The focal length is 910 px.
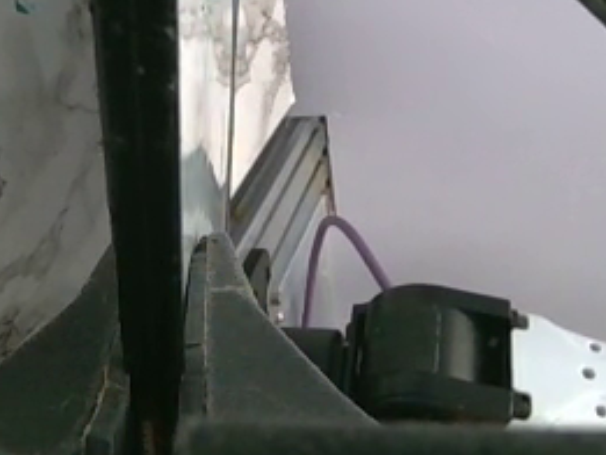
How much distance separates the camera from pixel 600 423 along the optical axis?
0.434 m

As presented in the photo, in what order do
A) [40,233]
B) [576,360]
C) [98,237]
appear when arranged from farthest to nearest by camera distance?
1. [576,360]
2. [98,237]
3. [40,233]

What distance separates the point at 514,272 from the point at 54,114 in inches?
21.35

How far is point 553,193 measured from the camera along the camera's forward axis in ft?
2.446

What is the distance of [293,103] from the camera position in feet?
2.242

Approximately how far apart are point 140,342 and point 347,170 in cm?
68.1

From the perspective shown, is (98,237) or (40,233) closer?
(40,233)

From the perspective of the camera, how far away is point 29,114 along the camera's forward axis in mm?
301

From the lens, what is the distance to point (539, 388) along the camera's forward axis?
44.0 cm

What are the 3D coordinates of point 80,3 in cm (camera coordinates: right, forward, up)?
(-8.5, 33.5, 8.5)

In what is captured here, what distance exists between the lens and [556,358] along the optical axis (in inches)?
17.80

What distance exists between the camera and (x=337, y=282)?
0.816m

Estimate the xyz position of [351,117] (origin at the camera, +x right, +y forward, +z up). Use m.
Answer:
(0.039, 0.745, 0.091)

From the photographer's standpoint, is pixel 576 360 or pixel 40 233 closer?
pixel 40 233

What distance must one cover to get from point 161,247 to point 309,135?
2.110 feet

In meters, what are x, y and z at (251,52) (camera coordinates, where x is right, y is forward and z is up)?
(-0.033, 0.569, 0.111)

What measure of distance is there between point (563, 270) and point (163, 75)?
747mm

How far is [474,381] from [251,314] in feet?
1.150

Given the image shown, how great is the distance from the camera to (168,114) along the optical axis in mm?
66

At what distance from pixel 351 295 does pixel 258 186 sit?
24.7 cm

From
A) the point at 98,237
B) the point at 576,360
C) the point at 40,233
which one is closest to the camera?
the point at 40,233

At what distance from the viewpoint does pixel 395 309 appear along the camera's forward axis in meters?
0.466
